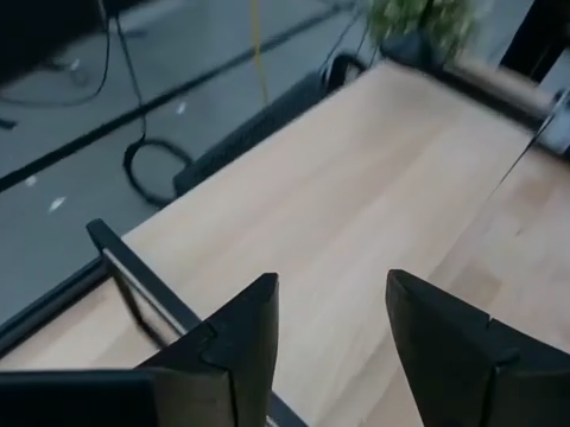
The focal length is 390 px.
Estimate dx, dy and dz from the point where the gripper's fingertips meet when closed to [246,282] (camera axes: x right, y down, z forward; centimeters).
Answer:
(-4.1, 3.1, 17.3)

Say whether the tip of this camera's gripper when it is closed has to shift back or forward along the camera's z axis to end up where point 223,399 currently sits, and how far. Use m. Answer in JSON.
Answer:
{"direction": "back", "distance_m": 0.054}

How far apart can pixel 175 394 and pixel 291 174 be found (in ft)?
1.030

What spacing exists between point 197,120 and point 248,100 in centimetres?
30.4

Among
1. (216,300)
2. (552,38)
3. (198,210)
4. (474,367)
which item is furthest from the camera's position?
(552,38)

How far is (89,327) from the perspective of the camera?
399 mm

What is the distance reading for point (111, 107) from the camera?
1.891 meters

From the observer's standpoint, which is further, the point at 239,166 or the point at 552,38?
the point at 552,38

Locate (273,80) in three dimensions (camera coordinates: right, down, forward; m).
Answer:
(-0.062, -0.746, 2.154)

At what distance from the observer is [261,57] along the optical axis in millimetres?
2275

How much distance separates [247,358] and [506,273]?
0.507 metres

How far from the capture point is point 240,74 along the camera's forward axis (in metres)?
2.156

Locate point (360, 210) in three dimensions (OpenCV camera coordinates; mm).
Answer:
(65, -3, 332)

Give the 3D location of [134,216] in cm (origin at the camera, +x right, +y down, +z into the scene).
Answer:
(-58.4, 1.2, 150.7)

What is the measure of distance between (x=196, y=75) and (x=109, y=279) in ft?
6.217

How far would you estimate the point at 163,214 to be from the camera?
31.1 cm

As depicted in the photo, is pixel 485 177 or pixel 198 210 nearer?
pixel 198 210

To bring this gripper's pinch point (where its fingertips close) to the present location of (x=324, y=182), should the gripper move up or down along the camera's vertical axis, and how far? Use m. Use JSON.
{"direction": "up", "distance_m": 0.049}

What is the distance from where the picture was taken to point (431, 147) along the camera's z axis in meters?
0.389

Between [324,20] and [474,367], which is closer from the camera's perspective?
[474,367]

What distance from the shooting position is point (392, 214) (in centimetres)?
33.3

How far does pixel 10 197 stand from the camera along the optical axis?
152.4 centimetres

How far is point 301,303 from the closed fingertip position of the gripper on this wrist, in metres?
0.173

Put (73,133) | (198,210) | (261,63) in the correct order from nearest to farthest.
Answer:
(198,210), (73,133), (261,63)

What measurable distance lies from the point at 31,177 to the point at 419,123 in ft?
5.496

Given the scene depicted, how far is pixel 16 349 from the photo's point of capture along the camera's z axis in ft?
1.241

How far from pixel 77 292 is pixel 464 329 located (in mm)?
429
